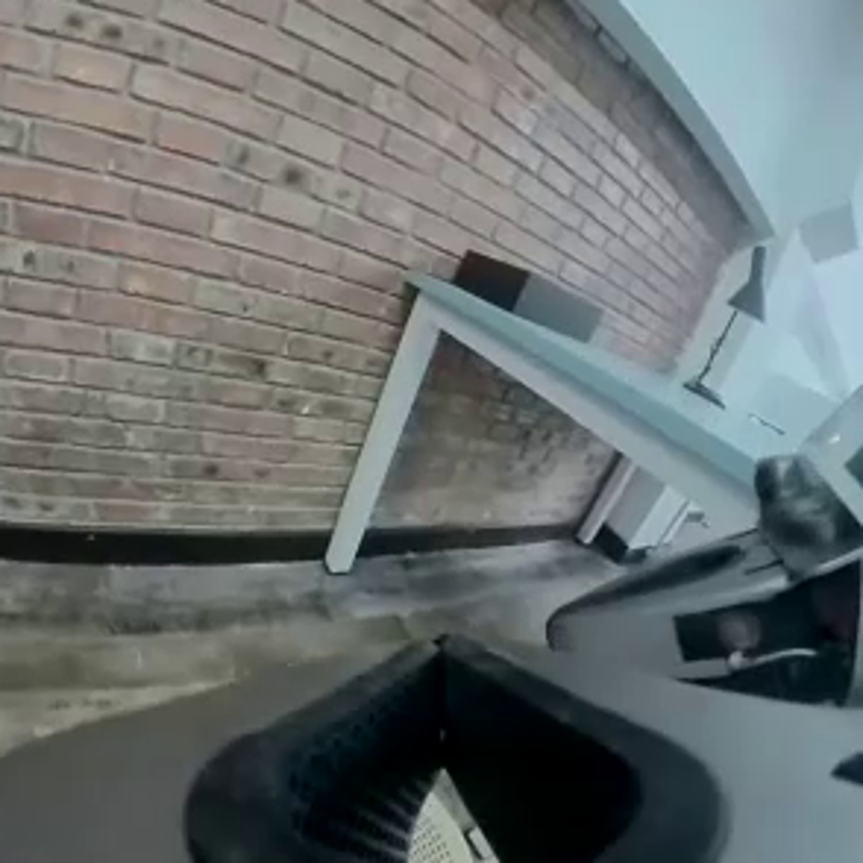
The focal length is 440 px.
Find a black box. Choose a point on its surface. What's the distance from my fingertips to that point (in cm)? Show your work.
Where the fingertips would meet: pixel (462, 624), depth ≈ 11.0 cm
Black box: pixel (518, 289), depth ≈ 78.0 cm
Ahead = object depth - fingertip depth = 78.0 - 11.0 = 67.0 cm
Right of the fingertips ≈ 14.8 cm
Down from the fingertips ≈ -29.2 cm
Straight-line distance = sqrt(ahead^2 + right^2 + down^2) = sqrt(67.0^2 + 14.8^2 + (-29.2)^2) = 74.6 cm
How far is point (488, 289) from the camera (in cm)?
83.9
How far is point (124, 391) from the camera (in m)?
0.699
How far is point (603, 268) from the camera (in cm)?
115.3
